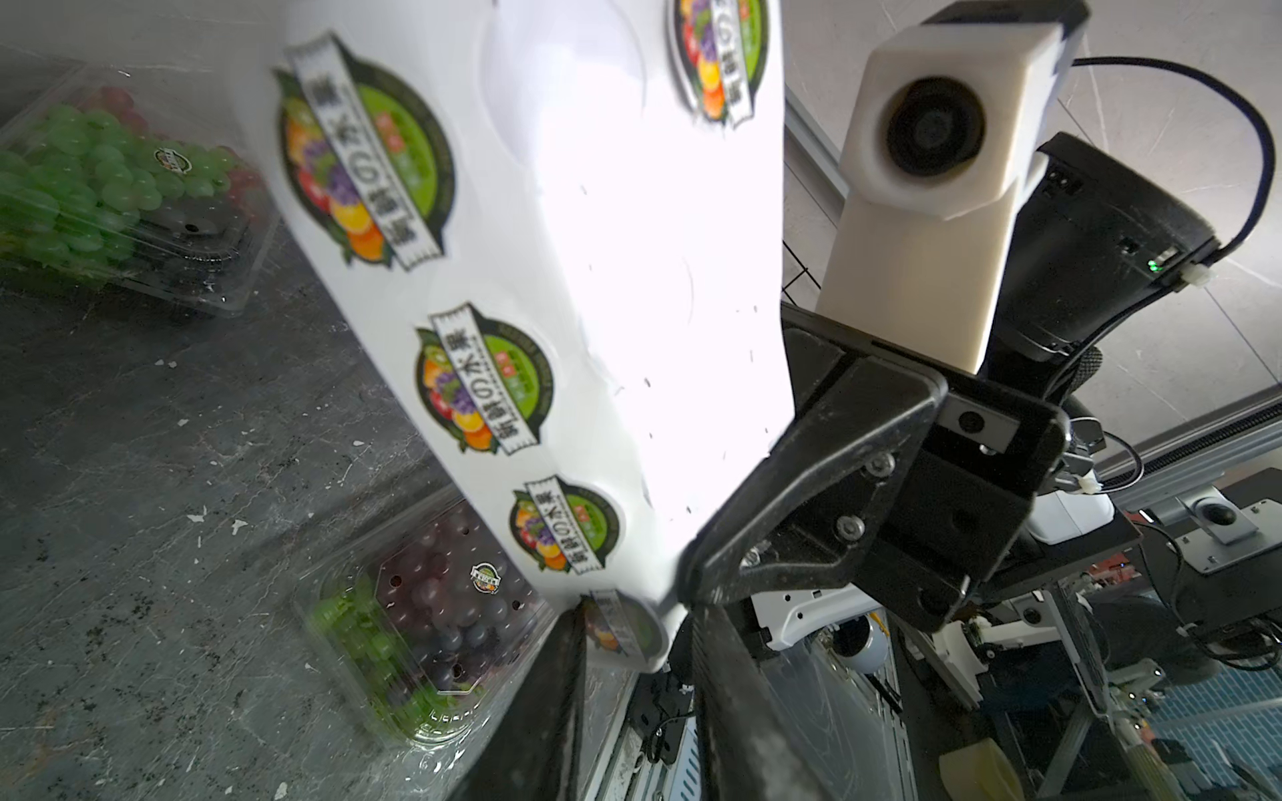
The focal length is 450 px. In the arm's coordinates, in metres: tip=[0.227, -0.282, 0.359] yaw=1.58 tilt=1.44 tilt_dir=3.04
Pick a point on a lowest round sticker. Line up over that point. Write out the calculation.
Lowest round sticker: pixel (616, 625)
Where the gripper would land: (640, 636)
Gap right in the image: about -0.007 m
Gap up in the image: about 0.000 m
Image right, in the arm's axes = (cos(yaw), sin(yaw)) = (cos(1.58), sin(1.58)) = (-0.009, 1.000)
Image up, in the arm's axes = (-sin(yaw), cos(yaw)) = (-1.000, -0.009)
Move = gap right * image right + gap up * image up = -0.007 * (-0.009, 1.000) + 0.000 * (-1.000, -0.009) = (0.000, -0.007) m
Goal = tip + move = (0.227, -0.282) + (0.000, -0.007) = (0.227, -0.289) m
Distance to move = sqrt(0.000^2 + (-0.007)^2) = 0.007 m
Already lined up (within 0.02 m)? 0.007 < 0.02, so yes
